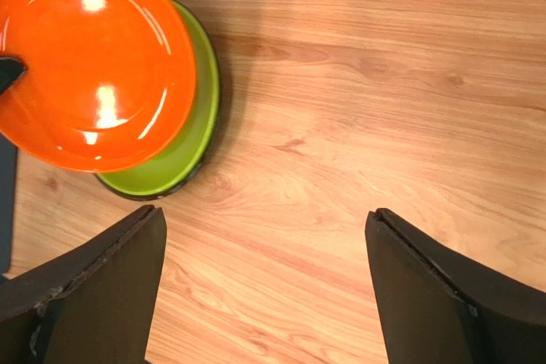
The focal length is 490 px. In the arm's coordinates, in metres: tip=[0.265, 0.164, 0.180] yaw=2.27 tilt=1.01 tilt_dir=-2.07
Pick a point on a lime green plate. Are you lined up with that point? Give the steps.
Lime green plate: at (145, 182)
Going straight down, the gripper lands at: (407, 192)
Gap right in the image ≈ -0.189 m
Gap up in the image ≈ 0.006 m
Image right, in the arm's axes = (cos(yaw), sin(yaw)) = (cos(2.27), sin(2.27)) = (-0.644, 0.765)
Image up, in the arm's axes = (-sin(yaw), cos(yaw)) = (-0.765, -0.644)
Move = gap right × image right + gap up × image up = -0.189 × (-0.644, 0.765) + 0.006 × (-0.765, -0.644) = (0.117, -0.148) m
New position = tip + move = (0.265, 0.164) + (0.117, -0.148) = (0.382, 0.016) m
Distance to move = √(0.117² + (-0.148)²) = 0.189 m
Lined up (within 0.02 m)? 0.189 ≥ 0.02, so no
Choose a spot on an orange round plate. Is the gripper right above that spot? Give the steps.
Orange round plate: at (68, 11)
Going straight down, the gripper lands at: (407, 192)
Gap right in the image ≈ -0.189 m
Gap up in the image ≈ 0.117 m
Image right, in the arm's axes = (cos(yaw), sin(yaw)) = (cos(2.27), sin(2.27)) = (-0.644, 0.765)
Image up, in the arm's axes = (-sin(yaw), cos(yaw)) = (-0.765, -0.644)
Move = gap right × image right + gap up × image up = -0.189 × (-0.644, 0.765) + 0.117 × (-0.765, -0.644) = (0.032, -0.220) m
New position = tip + move = (0.265, 0.164) + (0.032, -0.220) = (0.297, -0.056) m
Distance to move = √(0.032² + (-0.220)²) = 0.222 m
Lined up (within 0.02 m)? 0.222 ≥ 0.02, so no
